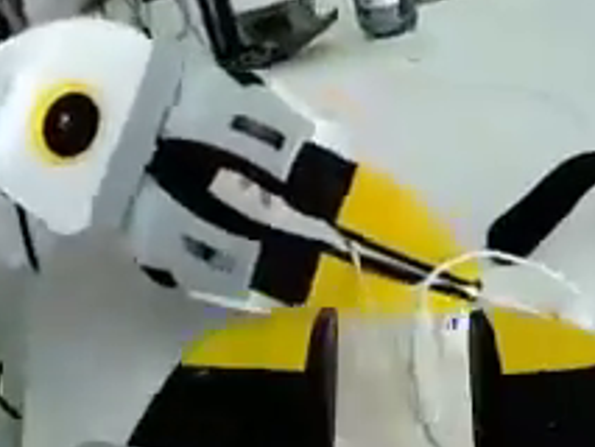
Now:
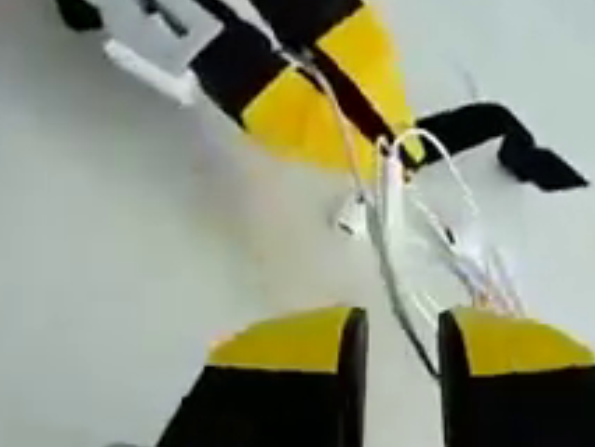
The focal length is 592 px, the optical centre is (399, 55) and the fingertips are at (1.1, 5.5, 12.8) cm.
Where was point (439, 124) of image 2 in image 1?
[528, 206]
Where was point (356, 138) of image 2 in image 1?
[401, 287]
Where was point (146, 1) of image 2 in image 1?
[199, 248]
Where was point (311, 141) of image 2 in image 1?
[371, 301]
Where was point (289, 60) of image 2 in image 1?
[332, 237]
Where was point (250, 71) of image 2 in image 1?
[295, 270]
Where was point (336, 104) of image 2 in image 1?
[368, 270]
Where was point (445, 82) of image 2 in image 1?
[558, 135]
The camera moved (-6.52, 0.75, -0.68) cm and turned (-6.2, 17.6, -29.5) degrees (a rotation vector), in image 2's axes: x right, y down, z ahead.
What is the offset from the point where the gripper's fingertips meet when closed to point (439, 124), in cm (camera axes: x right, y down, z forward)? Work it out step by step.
In image 1: (528, 206)
Lens distortion: small
With the camera's turn undone = (528, 206) rotated by (6.2, -17.6, 29.5) degrees = (278, 139)
Disparity in x = 278 - 439 = -161 px
Pixels from centre = 278 - 399 = -121 px
Depth = (focal length * move right - pixels from centre * move ahead) / disparity = (592 * (-6.52) - (-121) * (-0.68)) / (-161) = (-3859.84 - 82.28) / (-161) = -3942.12 / (-161) = 24.5 cm
Right of the camera = (x - centre x) * depth / focal length = (439 - 399) * 24.5 / 592 = 1.7 cm
Down from the camera = (y - centre y) * depth / focal length = (124 - 55) * 24.5 / 592 = 2.9 cm
From the fingertips = (right, down, depth) - fingertips = (1.7, 2.9, 24.5) - (1.1, 5.5, 12.8) = (0.6, -2.6, 11.7) cm
If I closed now, would that point be between the fingertips? no
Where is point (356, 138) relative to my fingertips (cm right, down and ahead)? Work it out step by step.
In image 1: (401, 287)
Lens distortion: large, but it has little effect on this depth
With the camera's turn undone = (401, 287) rotated by (6.2, -17.6, 29.5) degrees = (119, 155)
Disparity in x = 119 - 356 = -237 px
Pixels from centre = 119 - 399 = -280 px
Depth = (focal length * move right - pixels from centre * move ahead) / disparity = (592 * (-6.52) - (-280) * (-0.68)) / (-237) = (-3859.84 - 190.4) / (-237) = -4050.24 / (-237) = 17.1 cm
Right of the camera = (x - centre x) * depth / focal length = (356 - 399) * 17.1 / 592 = -1.2 cm
Down from the camera = (y - centre y) * depth / focal length = (138 - 55) * 17.1 / 592 = 2.4 cm
From the fingertips = (right, down, depth) - fingertips = (-1.2, 2.4, 17.1) - (1.1, 5.5, 12.8) = (-2.3, -3.1, 4.3) cm
If I closed now, would that point be between the fingertips? no
